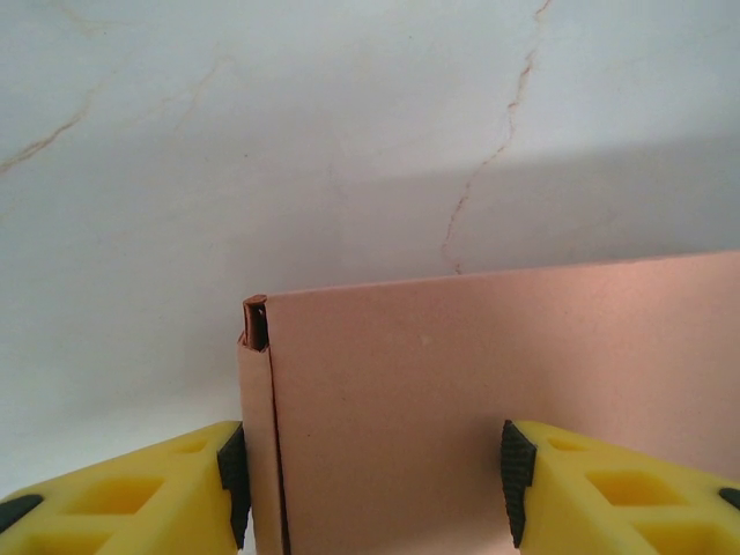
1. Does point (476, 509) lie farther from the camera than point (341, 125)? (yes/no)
no
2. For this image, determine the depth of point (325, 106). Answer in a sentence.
From the viewpoint of this photo, point (325, 106) is 122 mm away.
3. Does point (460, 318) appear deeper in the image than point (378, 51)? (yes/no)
no
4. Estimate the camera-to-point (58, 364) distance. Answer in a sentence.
From the viewpoint of this photo, point (58, 364) is 113 mm away.
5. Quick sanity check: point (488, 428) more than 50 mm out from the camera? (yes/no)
yes
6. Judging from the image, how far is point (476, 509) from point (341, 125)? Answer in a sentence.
In the real scene, point (476, 509) and point (341, 125) are separated by 97 mm, point to point.
